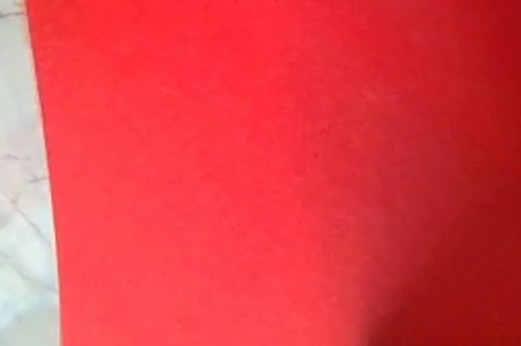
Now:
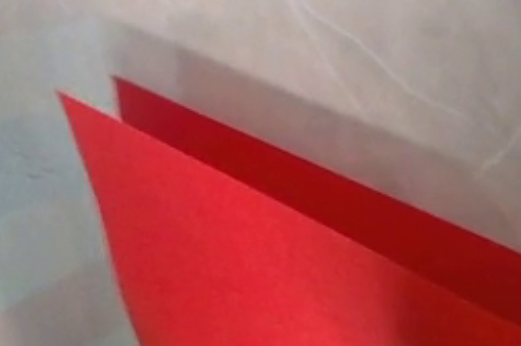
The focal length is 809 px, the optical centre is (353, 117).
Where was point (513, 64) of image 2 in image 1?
out of view
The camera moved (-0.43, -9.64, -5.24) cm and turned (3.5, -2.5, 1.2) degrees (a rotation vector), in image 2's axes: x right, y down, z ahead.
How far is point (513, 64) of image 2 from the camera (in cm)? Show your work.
In image 1: out of view, so can't triangulate
Depth by eye ~ 7.9 cm
